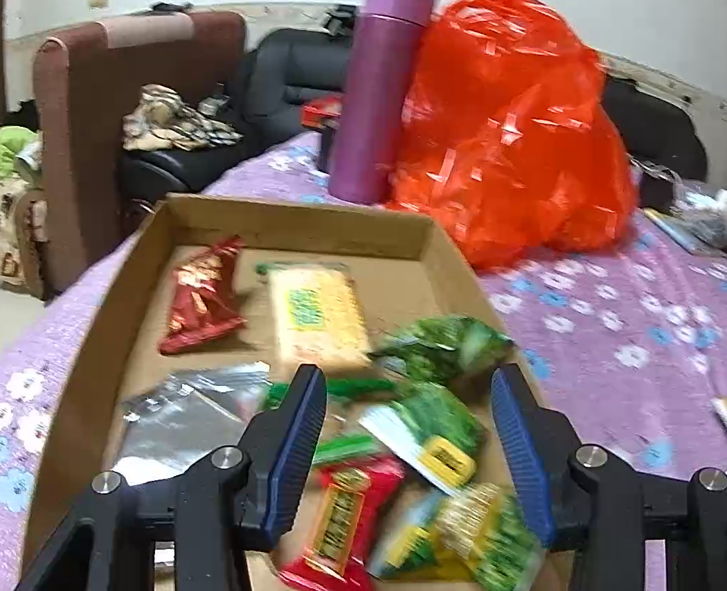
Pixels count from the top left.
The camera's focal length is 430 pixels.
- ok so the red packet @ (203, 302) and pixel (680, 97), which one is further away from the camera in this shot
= pixel (680, 97)
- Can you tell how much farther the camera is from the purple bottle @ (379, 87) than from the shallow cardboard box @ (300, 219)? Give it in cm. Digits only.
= 4.7
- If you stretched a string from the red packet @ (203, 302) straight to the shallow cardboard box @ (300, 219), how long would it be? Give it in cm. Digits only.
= 11.3
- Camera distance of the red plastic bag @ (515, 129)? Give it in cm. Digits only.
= 29.7
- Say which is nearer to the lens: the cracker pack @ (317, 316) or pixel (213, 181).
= cracker pack @ (317, 316)
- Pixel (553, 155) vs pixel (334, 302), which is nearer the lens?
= pixel (334, 302)
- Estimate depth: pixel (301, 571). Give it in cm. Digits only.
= 12.8
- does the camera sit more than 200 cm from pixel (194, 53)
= no
